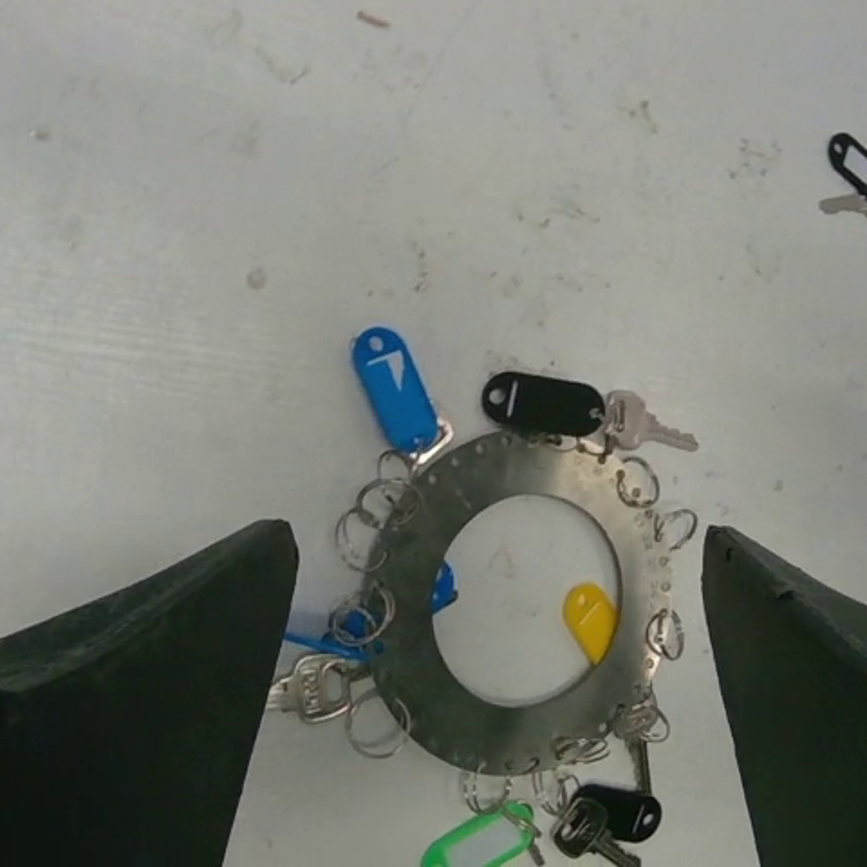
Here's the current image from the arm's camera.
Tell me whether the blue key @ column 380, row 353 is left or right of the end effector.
left

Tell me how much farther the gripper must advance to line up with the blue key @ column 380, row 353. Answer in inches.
5.0 in

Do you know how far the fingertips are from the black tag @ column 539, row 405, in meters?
0.165 m

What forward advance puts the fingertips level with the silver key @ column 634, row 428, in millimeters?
143 mm

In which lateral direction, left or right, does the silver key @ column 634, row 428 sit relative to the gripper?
right

